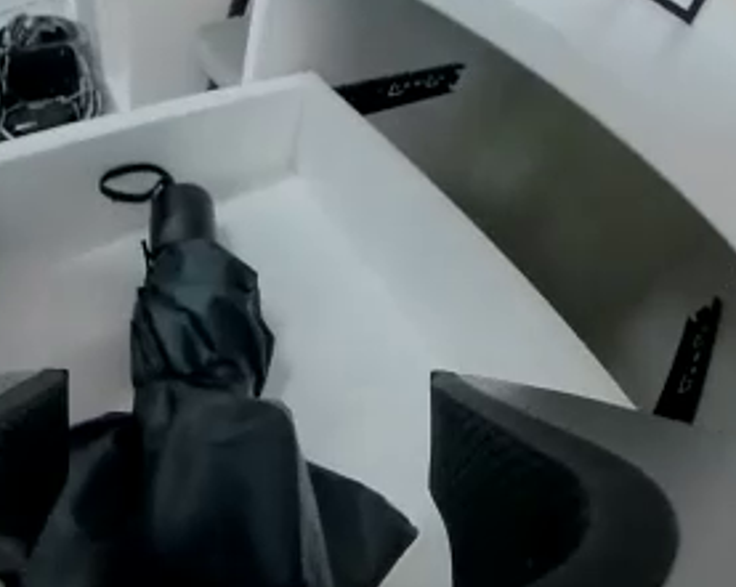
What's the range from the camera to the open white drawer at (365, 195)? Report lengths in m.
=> 0.256m
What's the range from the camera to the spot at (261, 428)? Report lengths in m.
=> 0.112m
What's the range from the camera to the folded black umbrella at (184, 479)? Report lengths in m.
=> 0.096m
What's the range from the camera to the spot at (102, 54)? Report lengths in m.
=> 0.804m
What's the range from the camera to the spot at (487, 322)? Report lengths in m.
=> 0.226m
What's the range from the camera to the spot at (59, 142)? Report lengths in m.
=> 0.153m
